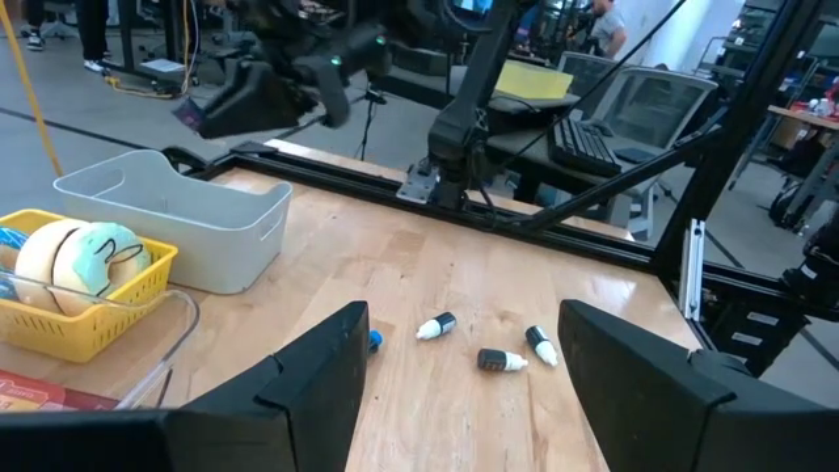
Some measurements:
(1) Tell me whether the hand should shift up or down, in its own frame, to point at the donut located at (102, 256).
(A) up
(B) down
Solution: B
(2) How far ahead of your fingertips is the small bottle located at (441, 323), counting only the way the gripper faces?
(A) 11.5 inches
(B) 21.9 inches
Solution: A
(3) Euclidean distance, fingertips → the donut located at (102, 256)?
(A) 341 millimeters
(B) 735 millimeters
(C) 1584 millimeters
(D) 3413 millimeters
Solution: A
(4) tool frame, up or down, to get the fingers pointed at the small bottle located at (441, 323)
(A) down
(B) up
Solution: A
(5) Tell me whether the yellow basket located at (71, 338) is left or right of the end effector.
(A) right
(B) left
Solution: B
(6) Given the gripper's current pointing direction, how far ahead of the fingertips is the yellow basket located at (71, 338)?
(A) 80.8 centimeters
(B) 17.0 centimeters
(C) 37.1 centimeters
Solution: B
